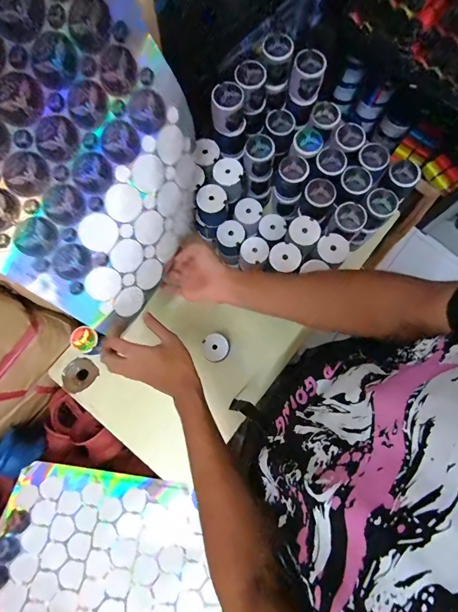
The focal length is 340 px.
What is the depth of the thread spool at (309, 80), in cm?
62.9
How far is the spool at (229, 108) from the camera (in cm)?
62.4
